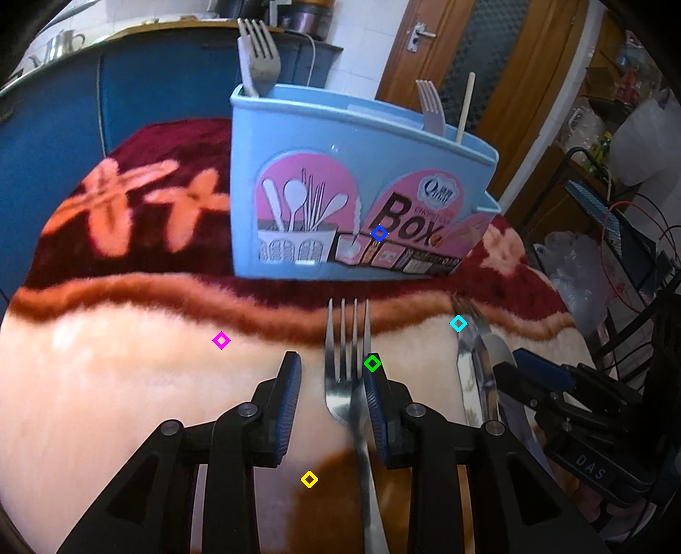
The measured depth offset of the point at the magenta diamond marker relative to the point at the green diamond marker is 0.02 m.
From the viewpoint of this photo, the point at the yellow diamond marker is 0.10 m away.
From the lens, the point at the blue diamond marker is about 0.15 m away.
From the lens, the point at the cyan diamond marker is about 0.17 m away.
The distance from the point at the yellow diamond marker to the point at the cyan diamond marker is 0.14 m.
